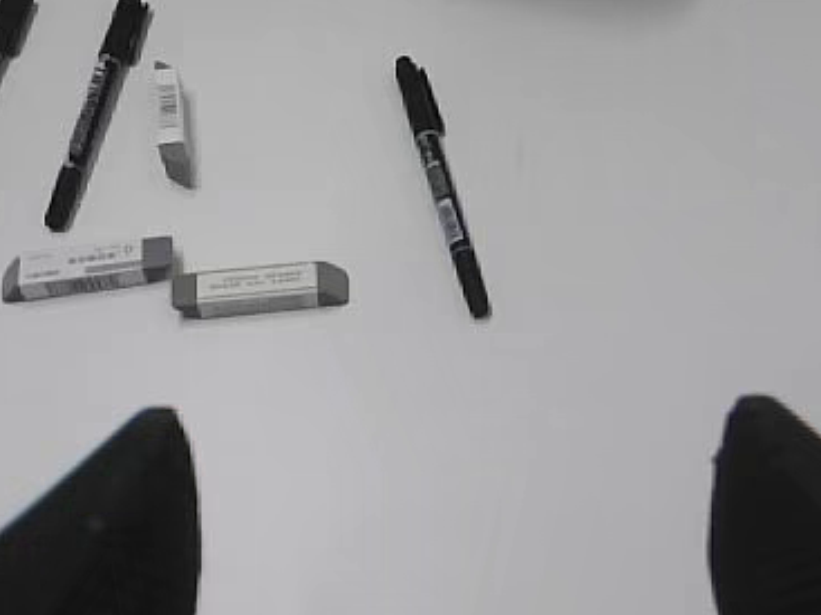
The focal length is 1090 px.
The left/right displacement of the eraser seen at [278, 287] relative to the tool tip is 0.063 meters left.
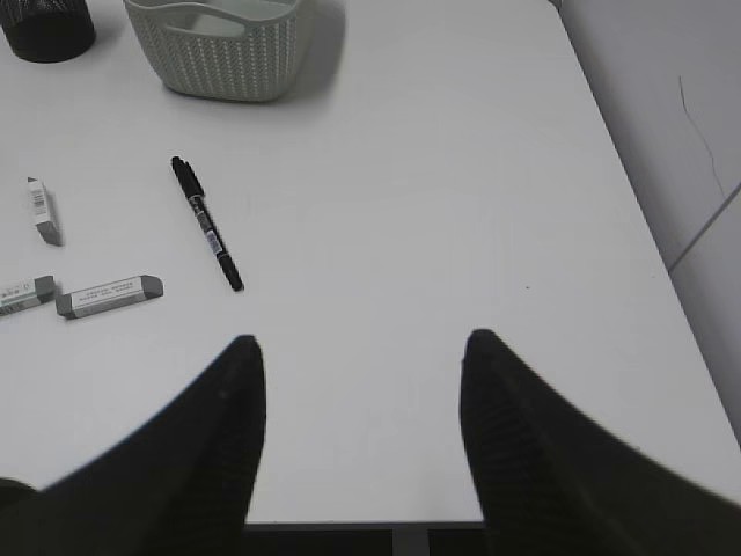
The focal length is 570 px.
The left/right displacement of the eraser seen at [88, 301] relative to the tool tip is 0.177 meters left.
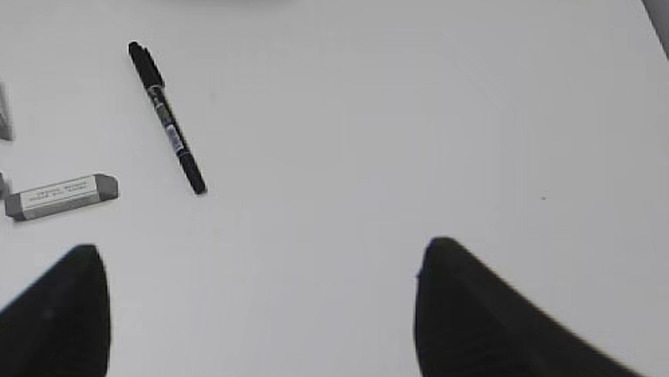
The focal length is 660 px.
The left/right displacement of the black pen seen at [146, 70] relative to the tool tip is 0.077 meters left.
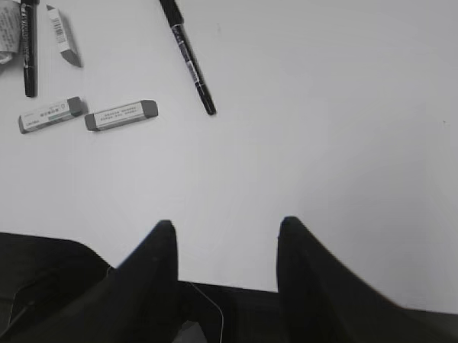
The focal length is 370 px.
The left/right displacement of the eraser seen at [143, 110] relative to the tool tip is 0.072 meters left.
